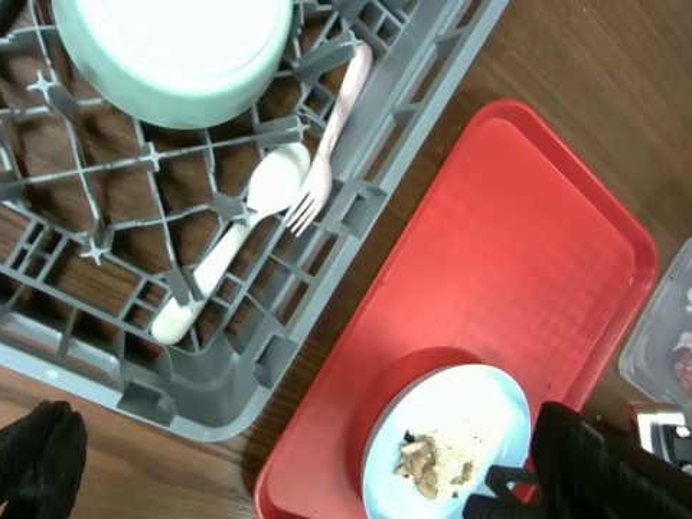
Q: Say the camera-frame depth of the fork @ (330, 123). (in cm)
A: approx. 30.8 centimetres
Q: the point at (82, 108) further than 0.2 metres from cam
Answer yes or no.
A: yes
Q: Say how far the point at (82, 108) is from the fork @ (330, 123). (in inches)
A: approx. 6.1 inches
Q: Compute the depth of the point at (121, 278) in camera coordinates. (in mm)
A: approx. 299 millimetres
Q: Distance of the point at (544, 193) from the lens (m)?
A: approx. 0.443 metres
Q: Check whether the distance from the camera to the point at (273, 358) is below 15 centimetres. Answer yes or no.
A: no
